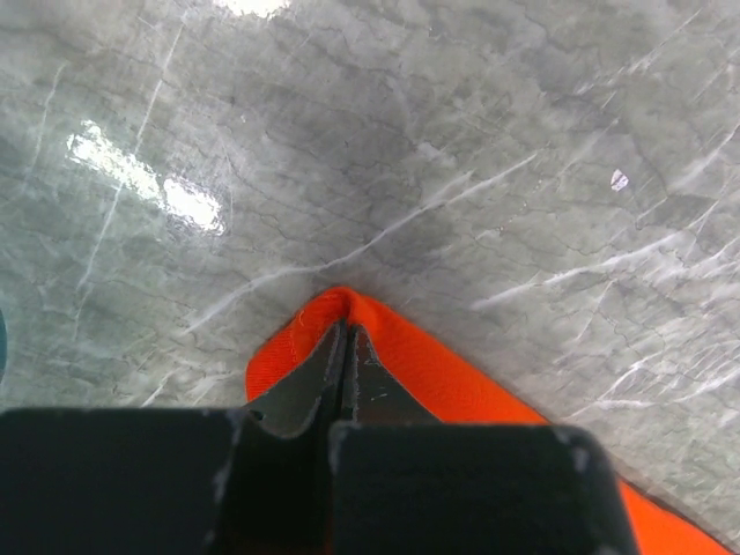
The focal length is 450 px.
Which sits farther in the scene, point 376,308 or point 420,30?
point 376,308

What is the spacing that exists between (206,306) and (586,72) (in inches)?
5.61

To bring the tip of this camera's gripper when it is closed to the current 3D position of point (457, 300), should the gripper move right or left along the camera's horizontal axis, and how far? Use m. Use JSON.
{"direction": "right", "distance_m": 0.038}

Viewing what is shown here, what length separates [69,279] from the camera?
0.462 ft

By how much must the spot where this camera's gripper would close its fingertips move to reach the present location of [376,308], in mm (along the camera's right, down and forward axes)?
(9, -8, 11)

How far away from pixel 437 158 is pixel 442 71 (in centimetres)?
2.5

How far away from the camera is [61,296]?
143 millimetres

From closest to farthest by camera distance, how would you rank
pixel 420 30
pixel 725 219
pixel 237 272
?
pixel 420 30 < pixel 237 272 < pixel 725 219

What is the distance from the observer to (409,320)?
6.56 inches

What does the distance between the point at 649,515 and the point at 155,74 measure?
293 millimetres

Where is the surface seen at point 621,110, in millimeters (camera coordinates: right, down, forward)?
(82, -55, 144)

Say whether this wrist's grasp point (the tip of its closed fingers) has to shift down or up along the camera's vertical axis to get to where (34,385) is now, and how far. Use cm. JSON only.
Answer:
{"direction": "down", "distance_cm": 1.9}

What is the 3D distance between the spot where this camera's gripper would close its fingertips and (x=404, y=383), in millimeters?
32

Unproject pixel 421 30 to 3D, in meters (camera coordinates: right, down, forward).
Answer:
(0.015, -0.070, 0.126)

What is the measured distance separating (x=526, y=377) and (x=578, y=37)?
4.92 inches

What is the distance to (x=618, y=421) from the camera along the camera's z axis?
0.682 ft

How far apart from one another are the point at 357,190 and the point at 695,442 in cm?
21.5

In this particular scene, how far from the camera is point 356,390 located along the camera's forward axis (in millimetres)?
90

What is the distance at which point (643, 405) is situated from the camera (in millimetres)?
206

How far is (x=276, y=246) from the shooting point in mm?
147

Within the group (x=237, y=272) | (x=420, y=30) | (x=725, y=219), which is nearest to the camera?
(x=420, y=30)

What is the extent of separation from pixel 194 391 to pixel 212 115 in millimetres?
98

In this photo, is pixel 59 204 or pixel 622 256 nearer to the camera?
pixel 59 204

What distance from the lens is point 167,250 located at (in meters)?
0.14

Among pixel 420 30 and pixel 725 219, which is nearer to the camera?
pixel 420 30

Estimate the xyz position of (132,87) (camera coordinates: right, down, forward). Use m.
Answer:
(-0.064, -0.052, 0.121)

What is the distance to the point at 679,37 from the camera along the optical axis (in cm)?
13.7
